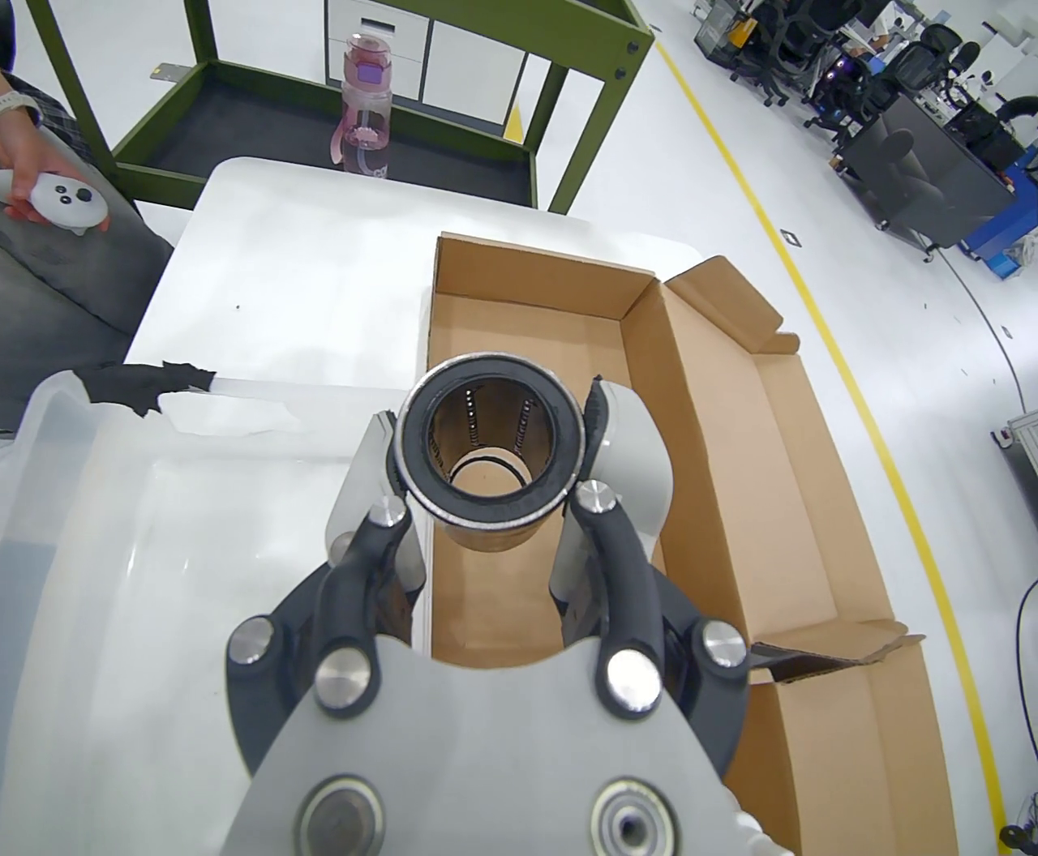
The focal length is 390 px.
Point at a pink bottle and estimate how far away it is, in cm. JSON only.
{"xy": [362, 134], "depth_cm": 62.0}
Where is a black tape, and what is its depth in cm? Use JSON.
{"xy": [135, 387], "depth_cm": 19.5}
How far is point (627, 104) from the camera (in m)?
2.128
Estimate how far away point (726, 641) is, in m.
0.067
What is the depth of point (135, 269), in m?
0.486
